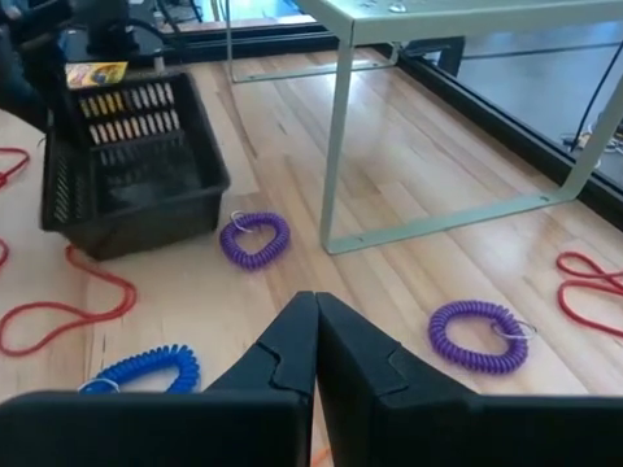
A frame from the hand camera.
The distance between the lens and the tray at (129, 164) is 0.347 m.
As far as I can tell, pixel (219, 36) is 0.586 m from the camera.
The distance from the tray at (129, 164) to pixel (243, 38) is 0.328 m.
